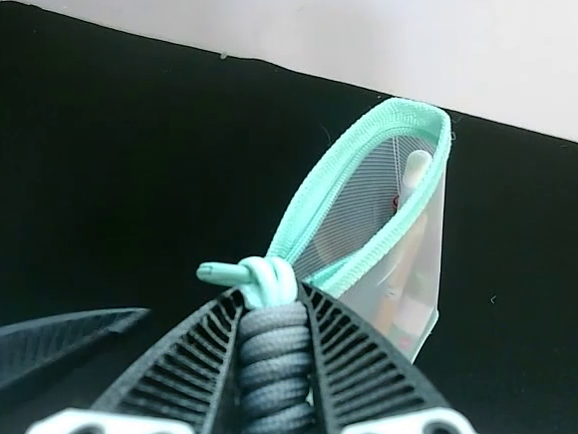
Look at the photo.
Question: Tell me the distance from the camera to the black table @ (99, 165).
Answer: I'd estimate 494 mm.

Question: From the camera, how far is point (27, 91)?
Answer: Depth: 571 mm.

Question: Point (420, 427) is how far from the camera?
Answer: About 77 mm from the camera.

Question: nearer the camera? point (434, 133) or point (466, 44)
Answer: Pretty sure it's point (434, 133).

Question: Distance, the black table @ (99, 165) to point (4, 319)?
Answer: roughly 176 mm

